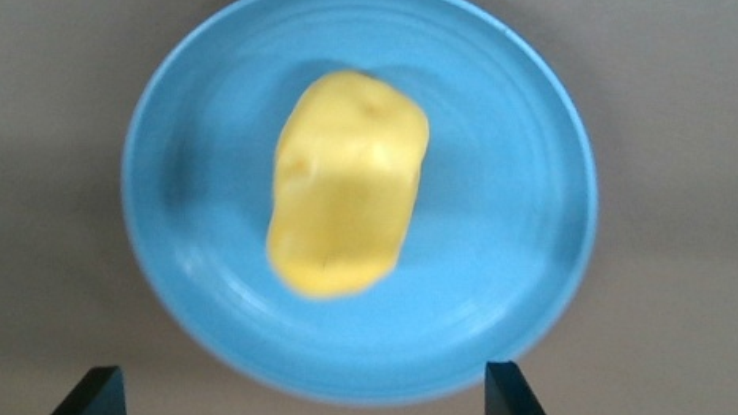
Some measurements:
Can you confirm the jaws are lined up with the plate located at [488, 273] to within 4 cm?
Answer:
No.
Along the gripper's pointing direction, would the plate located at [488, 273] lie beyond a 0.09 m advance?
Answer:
Yes.
